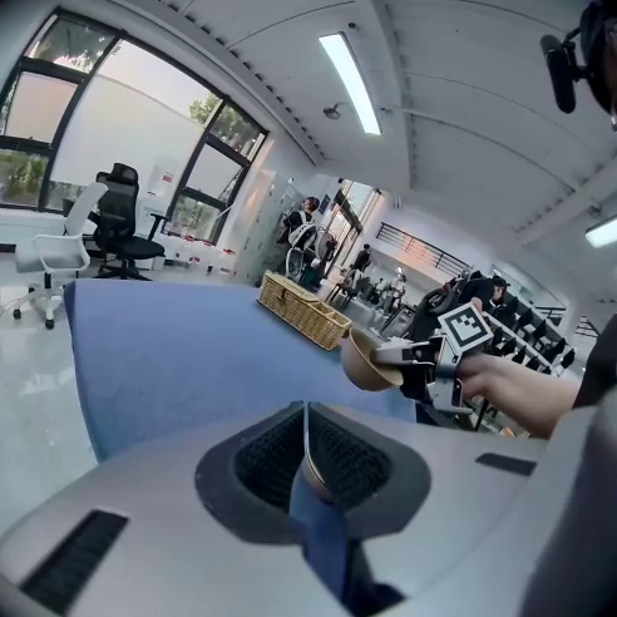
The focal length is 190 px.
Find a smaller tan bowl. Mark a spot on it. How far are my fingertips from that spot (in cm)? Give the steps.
Where the fingertips would meet: pixel (315, 393), depth: about 11.0 cm
Smaller tan bowl: pixel (364, 375), depth: about 25.4 cm
Forward = object depth - fingertip depth = 25.4 - 11.0 = 14.4 cm
Right of the fingertips: about 8.1 cm
Down from the fingertips: about 4.5 cm
Total distance = sqrt(forward^2 + right^2 + down^2) = sqrt(14.4^2 + 8.1^2 + 4.5^2) = 17.1 cm
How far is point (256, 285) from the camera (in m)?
3.467
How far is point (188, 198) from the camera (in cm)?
238.9
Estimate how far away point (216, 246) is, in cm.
315.1
